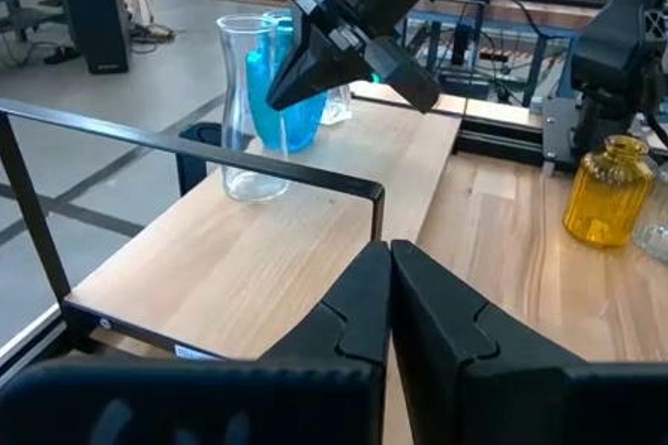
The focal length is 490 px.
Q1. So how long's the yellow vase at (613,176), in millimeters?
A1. Approx. 103mm

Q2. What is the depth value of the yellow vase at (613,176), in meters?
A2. Approx. 0.426m

